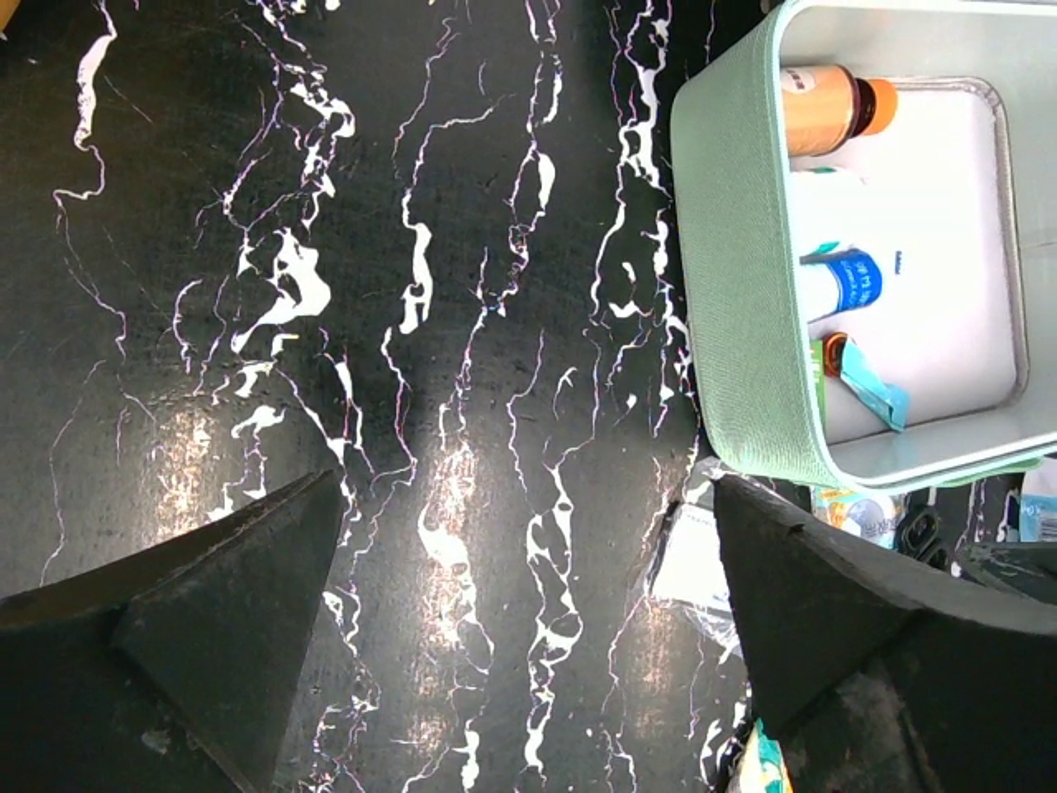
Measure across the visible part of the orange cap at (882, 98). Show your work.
Physical size ≈ 2.5 cm
Edges: (879, 131), (884, 80)
Size in the image = √((884 − 879)² + (131 − 80)²) = 51 px
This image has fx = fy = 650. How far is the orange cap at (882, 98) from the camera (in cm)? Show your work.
Depth = focal length × physical size ÷ size in the image = 650 × 2.5 ÷ 51 = 31.9 cm
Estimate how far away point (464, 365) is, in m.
0.312
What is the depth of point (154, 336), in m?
0.269
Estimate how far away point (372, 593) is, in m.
0.300
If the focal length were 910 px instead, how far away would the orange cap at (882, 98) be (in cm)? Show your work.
Depth = focal length × physical size ÷ size in the image = 910 × 2.5 ÷ 51 = 44.6 cm
